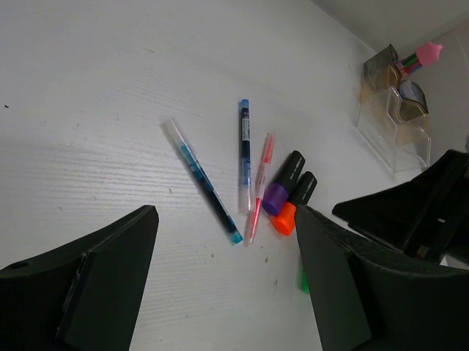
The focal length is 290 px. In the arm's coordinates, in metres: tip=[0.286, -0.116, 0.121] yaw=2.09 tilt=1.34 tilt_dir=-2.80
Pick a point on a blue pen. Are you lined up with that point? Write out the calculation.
Blue pen: pixel (171, 126)
Going straight down, the gripper lands at: (143, 241)
Gap right in the image ≈ 0.013 m
Gap up in the image ≈ 0.113 m
Image right, in the arm's axes = (cos(yaw), sin(yaw)) = (cos(2.09), sin(2.09)) = (-0.496, 0.868)
Image up, in the arm's axes = (-sin(yaw), cos(yaw)) = (-0.868, -0.496)
Move = gap right × image right + gap up × image up = 0.013 × (-0.496, 0.868) + 0.113 × (-0.868, -0.496) = (-0.105, -0.045) m
Target = tip + move = (0.286, -0.116) + (-0.105, -0.045) = (0.181, -0.161) m
Distance to move = √((-0.105)² + (-0.045)²) = 0.114 m
Lined up (within 0.02 m)? 0.114 ≥ 0.02, so no
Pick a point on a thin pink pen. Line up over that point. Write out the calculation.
Thin pink pen: pixel (267, 150)
Going straight down, the gripper lands at: (143, 241)
Gap right in the image ≈ 0.142 m
Gap up in the image ≈ 0.127 m
Image right, in the arm's axes = (cos(yaw), sin(yaw)) = (cos(2.09), sin(2.09)) = (-0.496, 0.868)
Image up, in the arm's axes = (-sin(yaw), cos(yaw)) = (-0.868, -0.496)
Move = gap right × image right + gap up × image up = 0.142 × (-0.496, 0.868) + 0.127 × (-0.868, -0.496) = (-0.181, 0.060) m
Target = tip + move = (0.286, -0.116) + (-0.181, 0.060) = (0.105, -0.056) m
Distance to move = √((-0.181)² + 0.060²) = 0.191 m
Lined up already (within 0.02 m)? 0.191 ≥ 0.02, so no
